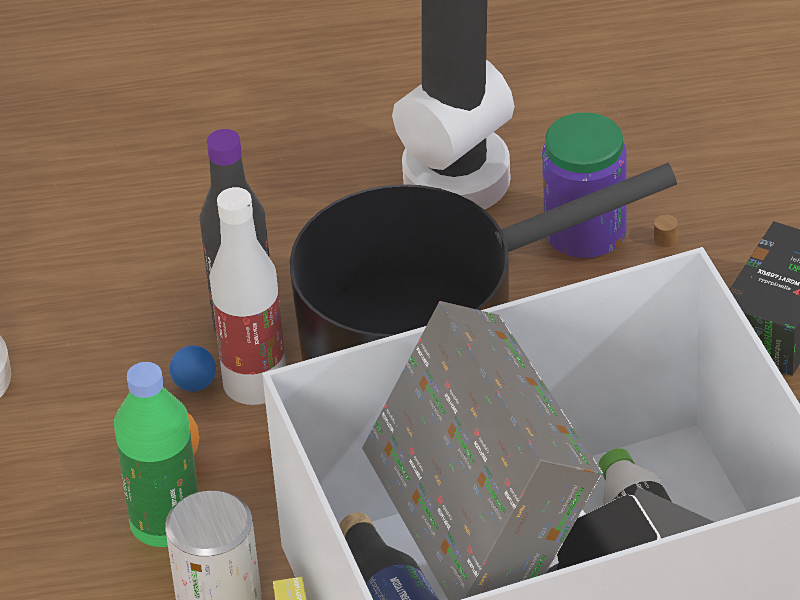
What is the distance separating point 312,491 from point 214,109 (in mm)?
752

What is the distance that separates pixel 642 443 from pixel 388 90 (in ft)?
1.81

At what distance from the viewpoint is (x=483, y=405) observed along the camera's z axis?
269.8 centimetres

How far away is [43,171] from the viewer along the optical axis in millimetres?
3329

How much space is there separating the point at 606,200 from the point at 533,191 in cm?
21.3

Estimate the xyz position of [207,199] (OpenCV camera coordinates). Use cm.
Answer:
(-17.5, -9.1, 304.5)

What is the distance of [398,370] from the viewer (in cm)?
285.3

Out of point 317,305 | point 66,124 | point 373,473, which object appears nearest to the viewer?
point 373,473

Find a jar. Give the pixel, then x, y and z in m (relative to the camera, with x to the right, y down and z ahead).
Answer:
(581, 172), at (0.169, -0.119, 3.121)

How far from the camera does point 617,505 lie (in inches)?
108.84

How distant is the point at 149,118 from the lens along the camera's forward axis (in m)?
3.38

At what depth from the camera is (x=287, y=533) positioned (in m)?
2.91

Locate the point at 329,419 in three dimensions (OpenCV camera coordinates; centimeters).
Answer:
(-6.0, 10.2, 286.5)

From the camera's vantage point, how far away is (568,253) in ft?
10.48

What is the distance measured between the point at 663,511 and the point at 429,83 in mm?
551

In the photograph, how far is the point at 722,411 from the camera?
9.668 feet

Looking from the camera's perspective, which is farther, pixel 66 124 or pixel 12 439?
pixel 66 124

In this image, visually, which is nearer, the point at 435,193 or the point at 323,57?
the point at 435,193
